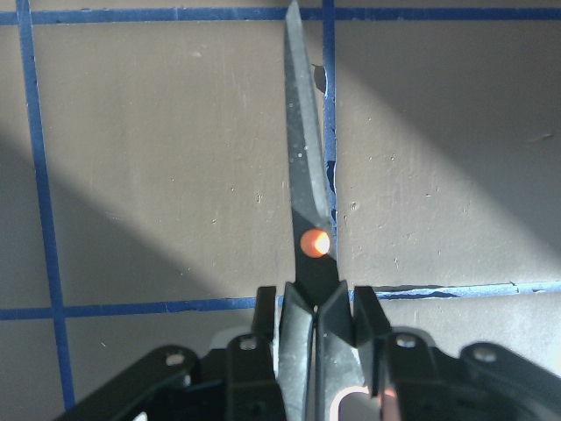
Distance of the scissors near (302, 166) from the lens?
140 millimeters
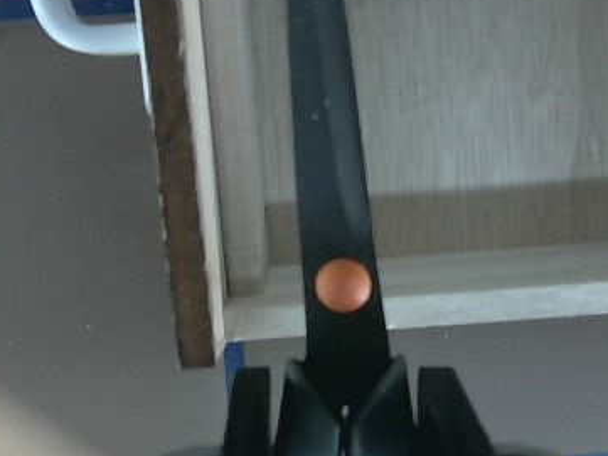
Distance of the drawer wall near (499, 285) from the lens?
234 millimeters
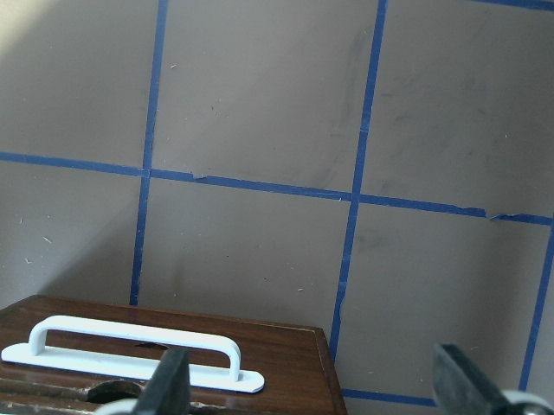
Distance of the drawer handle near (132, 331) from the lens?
309 millimeters
